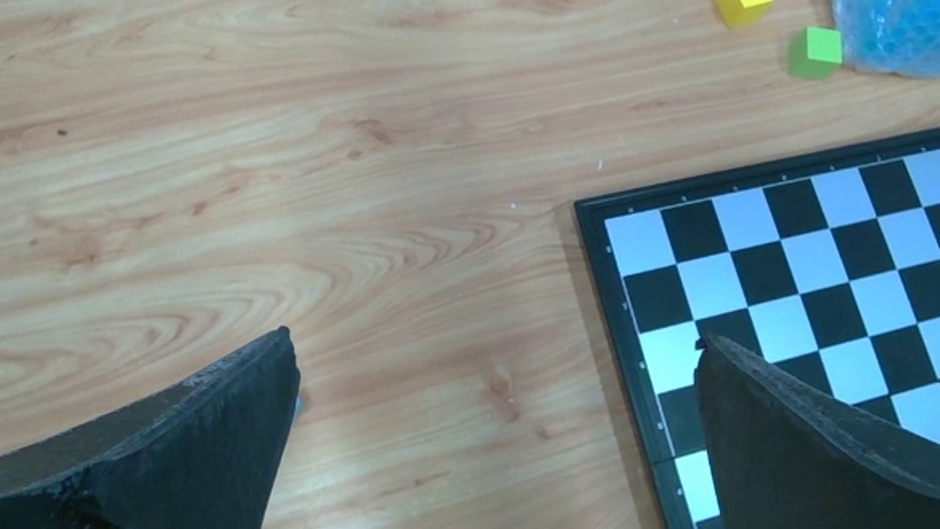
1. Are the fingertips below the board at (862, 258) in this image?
Yes.
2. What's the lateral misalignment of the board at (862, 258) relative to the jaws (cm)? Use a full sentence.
With respect to the gripper tips, the lateral displacement of the board at (862, 258) is 22.7 cm right.
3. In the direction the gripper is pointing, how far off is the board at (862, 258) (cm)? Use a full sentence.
The along-axis distance from the fingertips to the board at (862, 258) works out to 19.8 cm.
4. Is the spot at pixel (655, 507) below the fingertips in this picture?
Yes.
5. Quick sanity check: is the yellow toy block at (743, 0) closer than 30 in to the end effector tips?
yes
